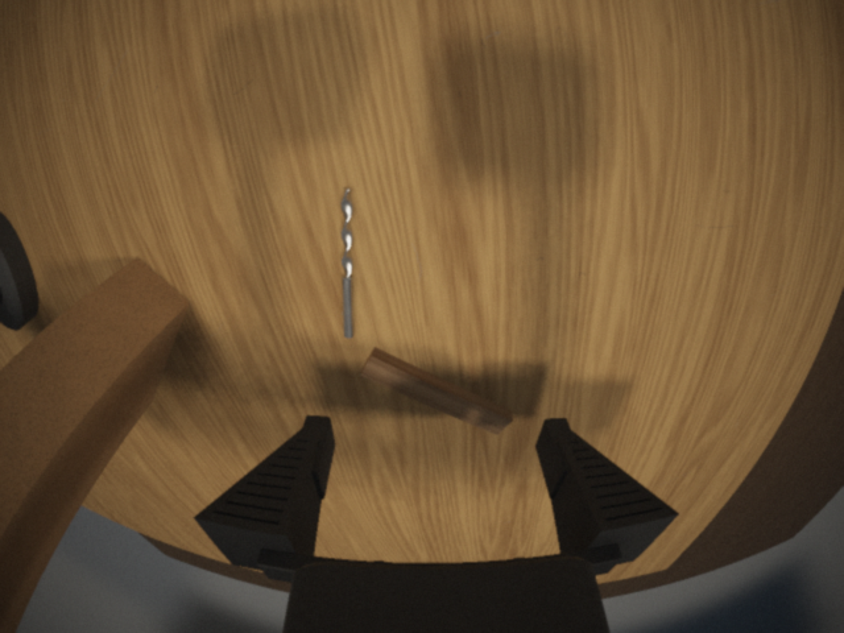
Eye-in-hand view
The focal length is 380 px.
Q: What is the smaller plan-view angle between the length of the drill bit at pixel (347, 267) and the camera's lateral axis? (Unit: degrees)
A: 85
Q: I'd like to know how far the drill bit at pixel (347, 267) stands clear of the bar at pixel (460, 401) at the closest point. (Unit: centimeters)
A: 1
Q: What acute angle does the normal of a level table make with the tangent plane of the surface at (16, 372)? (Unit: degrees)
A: 0
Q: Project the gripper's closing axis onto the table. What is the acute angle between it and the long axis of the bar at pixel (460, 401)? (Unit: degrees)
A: 27
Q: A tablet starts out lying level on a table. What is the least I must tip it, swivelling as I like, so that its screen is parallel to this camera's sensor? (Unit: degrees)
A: 33
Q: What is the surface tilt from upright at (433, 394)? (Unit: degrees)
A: 89
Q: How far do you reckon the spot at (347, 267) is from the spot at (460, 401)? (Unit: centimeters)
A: 7
